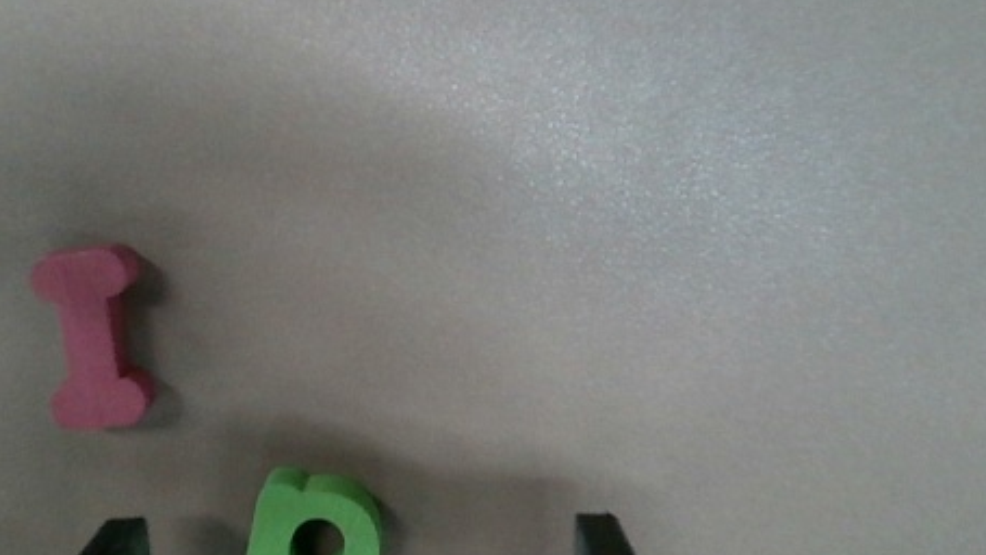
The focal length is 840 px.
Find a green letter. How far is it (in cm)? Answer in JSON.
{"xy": [300, 549], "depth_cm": 16.1}
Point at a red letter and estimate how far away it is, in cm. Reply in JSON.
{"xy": [96, 337], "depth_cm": 14.7}
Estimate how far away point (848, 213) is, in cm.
15.9
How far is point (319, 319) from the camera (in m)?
0.157
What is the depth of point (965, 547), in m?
0.167
